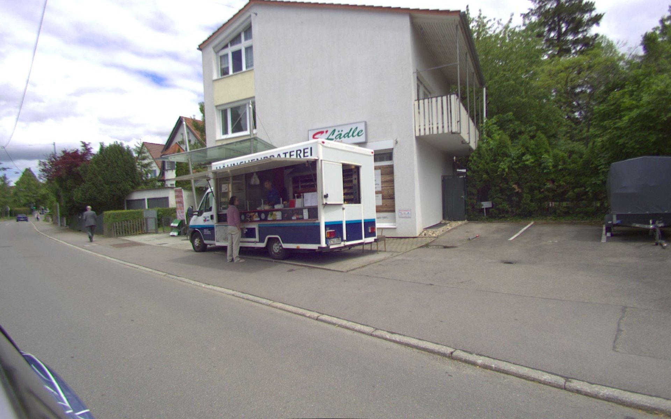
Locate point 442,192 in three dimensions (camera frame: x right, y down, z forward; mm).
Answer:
(5265, -703, 16379)

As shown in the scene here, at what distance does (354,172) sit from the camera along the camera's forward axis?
9.09m

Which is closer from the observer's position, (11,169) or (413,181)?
(413,181)

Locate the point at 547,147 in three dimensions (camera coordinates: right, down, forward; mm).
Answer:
(8407, -2288, 13510)

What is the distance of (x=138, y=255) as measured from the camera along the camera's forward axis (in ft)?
38.4

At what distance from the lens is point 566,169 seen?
1316 cm

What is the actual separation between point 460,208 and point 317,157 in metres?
10.4

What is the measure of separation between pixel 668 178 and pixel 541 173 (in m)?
5.35

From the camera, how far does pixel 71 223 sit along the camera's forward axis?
29.0 metres

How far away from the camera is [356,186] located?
9.06 metres

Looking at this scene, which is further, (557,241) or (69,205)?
(69,205)

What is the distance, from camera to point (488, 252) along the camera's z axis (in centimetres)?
907

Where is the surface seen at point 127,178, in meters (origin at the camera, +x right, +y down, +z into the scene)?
(-14.91, -2.10, 25.64)

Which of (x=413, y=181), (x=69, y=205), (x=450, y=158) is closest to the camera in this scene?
(x=413, y=181)

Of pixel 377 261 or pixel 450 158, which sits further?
pixel 450 158

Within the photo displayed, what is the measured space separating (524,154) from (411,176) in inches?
213

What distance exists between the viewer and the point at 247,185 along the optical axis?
1035cm

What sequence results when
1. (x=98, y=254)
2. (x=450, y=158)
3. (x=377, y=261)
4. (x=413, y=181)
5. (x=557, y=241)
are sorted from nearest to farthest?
(x=377, y=261)
(x=557, y=241)
(x=413, y=181)
(x=98, y=254)
(x=450, y=158)

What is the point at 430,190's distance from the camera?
1425 cm

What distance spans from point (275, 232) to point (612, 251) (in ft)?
25.7

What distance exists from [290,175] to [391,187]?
13.0 ft

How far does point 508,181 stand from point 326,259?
9762mm

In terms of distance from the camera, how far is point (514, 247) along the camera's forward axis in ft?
31.2
